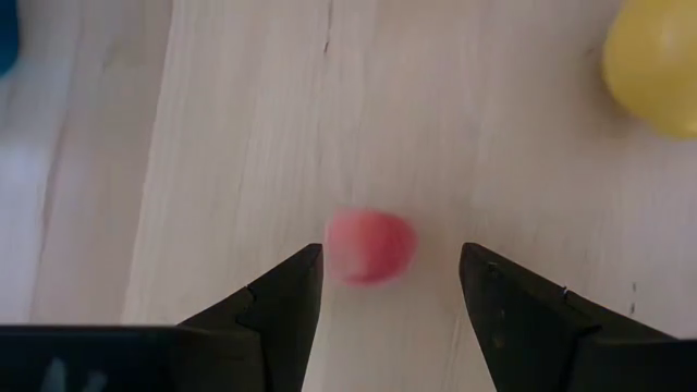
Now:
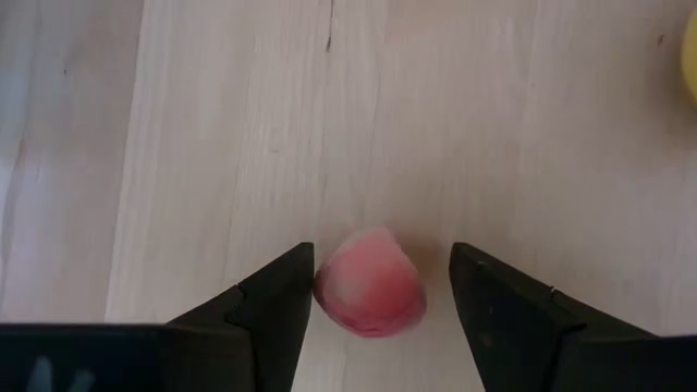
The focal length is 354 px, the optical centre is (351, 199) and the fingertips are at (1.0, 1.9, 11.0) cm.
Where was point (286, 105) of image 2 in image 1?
[289, 99]
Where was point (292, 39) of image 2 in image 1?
[296, 43]
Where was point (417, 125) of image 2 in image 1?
[396, 120]
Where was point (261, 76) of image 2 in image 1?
[270, 74]
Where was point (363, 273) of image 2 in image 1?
[351, 243]
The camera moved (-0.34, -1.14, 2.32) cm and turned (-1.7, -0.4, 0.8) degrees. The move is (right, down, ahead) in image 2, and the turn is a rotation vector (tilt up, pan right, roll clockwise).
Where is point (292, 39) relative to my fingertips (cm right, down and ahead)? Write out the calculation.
In image 1: (296, 43)
Lens distortion: small
With the camera's turn undone = (296, 43) rotated by (1.7, 0.4, -0.8) degrees = (296, 31)
Disparity in y = 31 - 39 = -8 px, too small to triangulate
Depth ~ 12.3 cm
Right of the camera = (x - centre x) * depth / focal length = (292 - 351) * 12.3 / 354 = -2.1 cm
Down from the camera = (y - centre y) * depth / focal length = (39 - 199) * 12.3 / 354 = -5.6 cm
From the fingertips = (right, down, depth) - fingertips = (-2.1, -5.6, 12.3) - (1.0, 1.9, 11.0) = (-3.1, -7.5, 1.3) cm
Between the fingers? no
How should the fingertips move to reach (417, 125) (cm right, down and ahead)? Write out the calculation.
In image 1: (396, 120)
Lens distortion: small
With the camera's turn undone = (396, 120) rotated by (1.7, 0.4, -0.8) degrees = (398, 108)
Disparity in x = 398 - 417 = -19 px
Pixels from centre = 398 - 351 = 47 px
Depth = (focal length * move right - pixels from centre * move ahead) / disparity = (354 * (-0.34) - 47 * 2.32) / (-19) = (-120.36 - 109.04) / (-19) = -229.4 / (-19) = 12.1 cm
Right of the camera = (x - centre x) * depth / focal length = (417 - 351) * 12.1 / 354 = 2.3 cm
Down from the camera = (y - centre y) * depth / focal length = (125 - 199) * 12.1 / 354 = -2.5 cm
From the fingertips = (right, down, depth) - fingertips = (2.3, -2.5, 12.1) - (1.0, 1.9, 11.0) = (1.3, -4.4, 1.1) cm
Between the fingers? no
